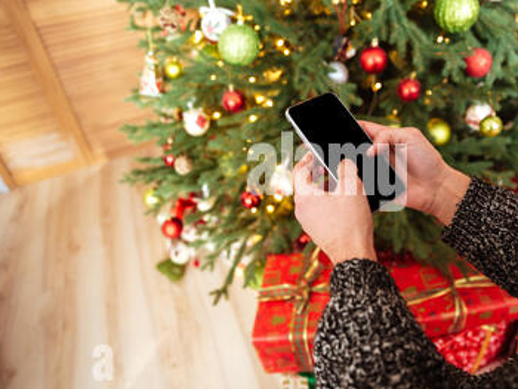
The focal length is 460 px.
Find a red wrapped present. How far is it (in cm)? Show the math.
Pixel: (413, 280)
Edge pixels: (256, 315), (514, 298)
Size in pixels = √((514 − 256)² + (315 − 298)²) = 259 px
True size ≈ 42.9 cm
Distance from the camera = focal length × true size ÷ size in pixels = 460 × 42.9 ÷ 259 = 76.2 cm
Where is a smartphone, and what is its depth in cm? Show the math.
Pixel: (344, 144)
Edge pixels: (301, 102), (397, 206)
Size in pixels = √((397 − 301)² + (206 − 102)²) = 142 px
True size ≈ 15.7 cm
Distance from the camera = focal length × true size ÷ size in pixels = 460 × 15.7 ÷ 142 = 50.9 cm
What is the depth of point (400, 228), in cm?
72.4
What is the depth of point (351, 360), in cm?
34.4
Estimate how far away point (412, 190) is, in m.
0.516
